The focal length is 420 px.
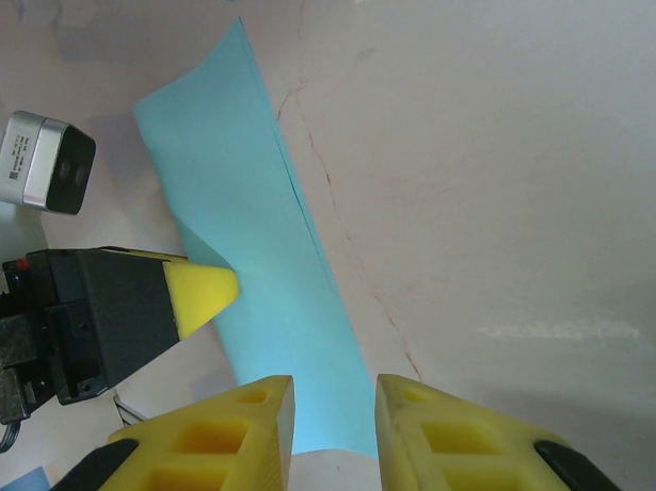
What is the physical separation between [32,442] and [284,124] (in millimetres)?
745

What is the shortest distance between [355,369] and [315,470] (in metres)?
0.099

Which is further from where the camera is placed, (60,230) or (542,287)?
(60,230)

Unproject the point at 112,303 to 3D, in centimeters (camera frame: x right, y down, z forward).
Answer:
(-8.9, 2.4, 17.3)

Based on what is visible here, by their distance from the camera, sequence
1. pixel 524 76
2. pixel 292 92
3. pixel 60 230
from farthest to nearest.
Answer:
pixel 60 230, pixel 292 92, pixel 524 76

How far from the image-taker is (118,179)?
33.7 centimetres

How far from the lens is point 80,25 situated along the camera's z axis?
0.294 metres

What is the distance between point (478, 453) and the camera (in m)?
0.071

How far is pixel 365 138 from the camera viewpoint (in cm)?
13.6

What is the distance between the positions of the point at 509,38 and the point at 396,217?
0.060 meters

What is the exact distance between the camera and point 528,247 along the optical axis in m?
0.107

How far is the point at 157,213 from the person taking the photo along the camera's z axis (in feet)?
0.968

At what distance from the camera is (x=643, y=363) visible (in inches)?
3.75

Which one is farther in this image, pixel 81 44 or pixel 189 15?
pixel 81 44

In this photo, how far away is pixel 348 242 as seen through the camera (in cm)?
15.7

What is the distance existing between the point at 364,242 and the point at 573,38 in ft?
0.282

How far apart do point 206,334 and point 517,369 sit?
0.231 m

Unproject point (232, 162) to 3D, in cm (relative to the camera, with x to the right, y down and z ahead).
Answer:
(-4.6, -4.0, 20.0)

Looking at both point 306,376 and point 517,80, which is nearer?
point 517,80

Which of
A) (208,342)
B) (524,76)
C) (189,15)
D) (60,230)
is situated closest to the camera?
(524,76)

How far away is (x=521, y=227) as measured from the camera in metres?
0.107

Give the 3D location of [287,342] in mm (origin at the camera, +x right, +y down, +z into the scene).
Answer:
(-21, 50, 215)

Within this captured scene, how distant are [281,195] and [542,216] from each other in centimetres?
10.7
